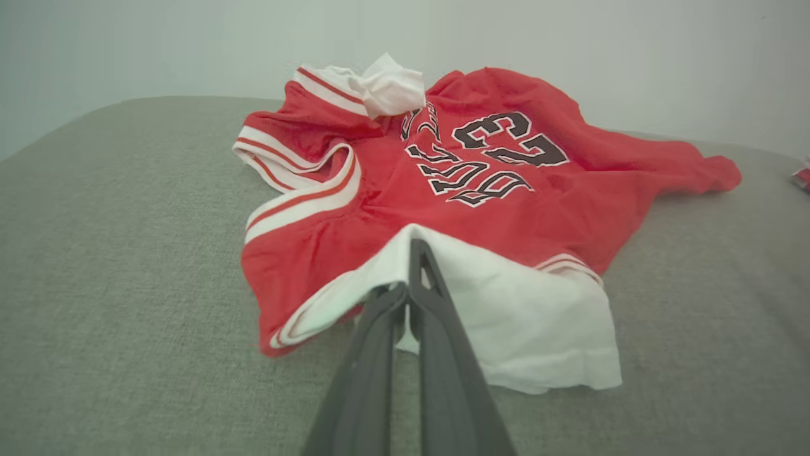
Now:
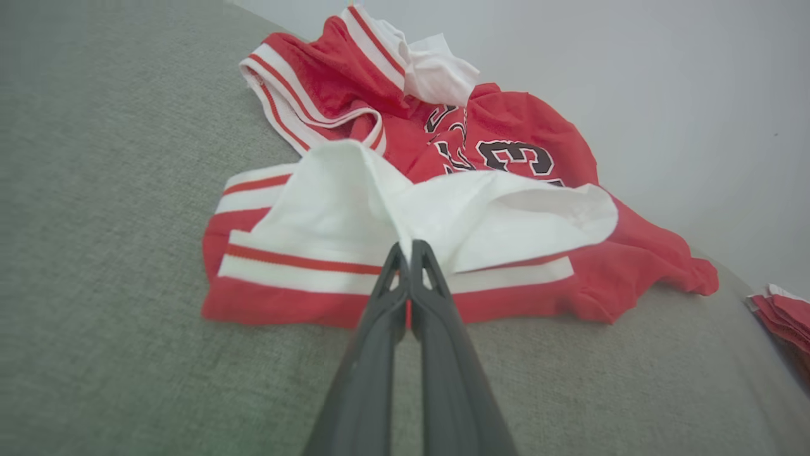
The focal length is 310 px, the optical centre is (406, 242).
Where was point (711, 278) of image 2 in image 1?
[730, 172]
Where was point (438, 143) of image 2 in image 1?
[408, 148]
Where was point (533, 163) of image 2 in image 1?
[510, 129]
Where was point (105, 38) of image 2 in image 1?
[135, 166]
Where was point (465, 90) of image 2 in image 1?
[418, 93]
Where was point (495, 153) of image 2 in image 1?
[471, 134]
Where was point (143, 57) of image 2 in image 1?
[165, 170]
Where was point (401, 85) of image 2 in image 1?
[364, 111]
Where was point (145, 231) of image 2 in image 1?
[204, 294]
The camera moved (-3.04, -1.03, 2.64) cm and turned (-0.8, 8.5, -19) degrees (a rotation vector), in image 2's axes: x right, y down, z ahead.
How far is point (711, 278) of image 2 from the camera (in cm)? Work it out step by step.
Match in image 1: (730, 172)
Lens distortion: too large to triangulate
Depth by eye ≈ 29.5 cm
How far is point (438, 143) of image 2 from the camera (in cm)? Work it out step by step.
Match in image 1: (408, 148)
Lens distortion: small
Without the rotation = (408, 148) rotated by (0.8, -8.5, 19) degrees = (394, 141)
Shift in x = 394 - 438 = -44 px
Pixels from centre = 394 - 406 = -12 px
Depth = (focal length × move right - pixels from centre × move ahead) / shift = (310 × (-3.04) - (-12) × 2.64) / (-44) = (-942.4 - (-31.68)) / (-44) = -910.72 / (-44) = 20.7 cm
